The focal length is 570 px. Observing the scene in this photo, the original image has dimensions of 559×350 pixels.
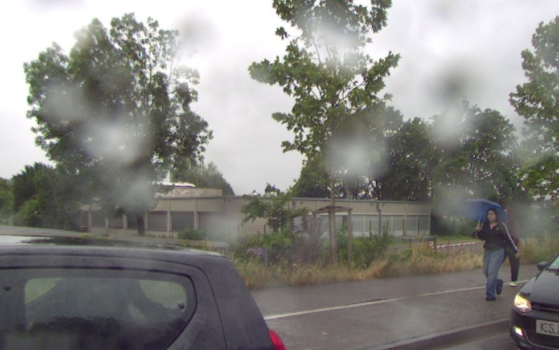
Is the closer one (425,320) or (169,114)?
(425,320)

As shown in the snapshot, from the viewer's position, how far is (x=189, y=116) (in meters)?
38.9

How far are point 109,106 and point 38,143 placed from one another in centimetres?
526

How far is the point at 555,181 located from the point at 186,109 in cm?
2499

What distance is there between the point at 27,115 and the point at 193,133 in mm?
10252

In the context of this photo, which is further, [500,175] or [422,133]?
[422,133]

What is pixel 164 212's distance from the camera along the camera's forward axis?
56.1 metres

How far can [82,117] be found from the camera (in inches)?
1327

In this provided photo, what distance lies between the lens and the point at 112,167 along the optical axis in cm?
3283

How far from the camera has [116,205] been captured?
39.7 metres

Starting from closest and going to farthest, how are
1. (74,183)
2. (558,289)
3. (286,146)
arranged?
1. (558,289)
2. (286,146)
3. (74,183)

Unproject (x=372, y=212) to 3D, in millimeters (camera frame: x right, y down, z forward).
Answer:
(9866, 3870, 60512)

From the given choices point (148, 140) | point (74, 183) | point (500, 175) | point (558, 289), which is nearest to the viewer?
point (558, 289)

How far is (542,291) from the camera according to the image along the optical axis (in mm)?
6090

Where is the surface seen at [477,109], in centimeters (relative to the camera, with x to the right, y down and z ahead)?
(2313, -733, 6793)

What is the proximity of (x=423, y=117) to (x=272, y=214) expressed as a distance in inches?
1878

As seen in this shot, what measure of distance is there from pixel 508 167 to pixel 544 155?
4502cm

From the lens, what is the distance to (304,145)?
13.4m

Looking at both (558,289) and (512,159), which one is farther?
(512,159)

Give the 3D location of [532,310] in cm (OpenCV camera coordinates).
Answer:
(265, 137, 591)

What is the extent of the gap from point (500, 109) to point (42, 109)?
50.6m

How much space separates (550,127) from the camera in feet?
70.4

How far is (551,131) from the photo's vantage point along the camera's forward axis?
21284 millimetres
